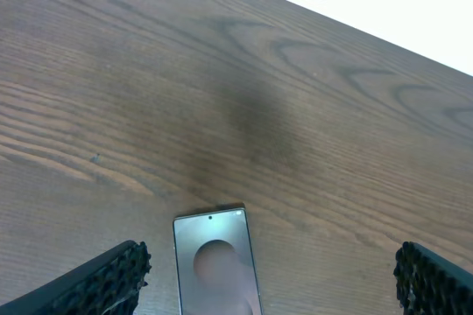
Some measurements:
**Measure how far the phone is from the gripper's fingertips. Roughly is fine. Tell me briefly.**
Around 8 inches, I'd say.

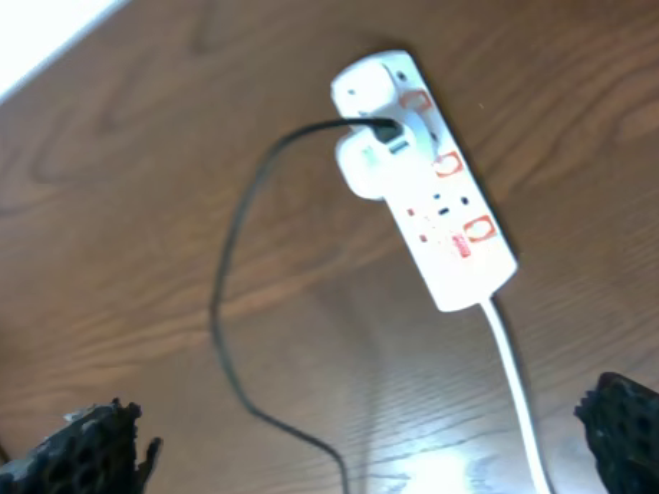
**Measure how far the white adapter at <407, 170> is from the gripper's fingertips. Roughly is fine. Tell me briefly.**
Around 10 inches, I'd say.

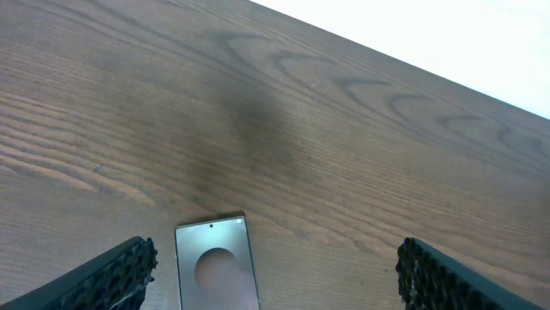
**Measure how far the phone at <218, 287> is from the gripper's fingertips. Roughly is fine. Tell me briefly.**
Around 9 inches, I'd say.

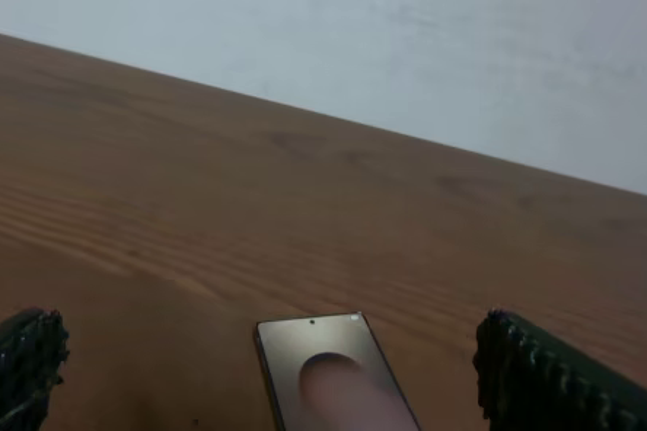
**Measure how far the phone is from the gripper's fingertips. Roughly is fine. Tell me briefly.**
Around 8 inches, I'd say.

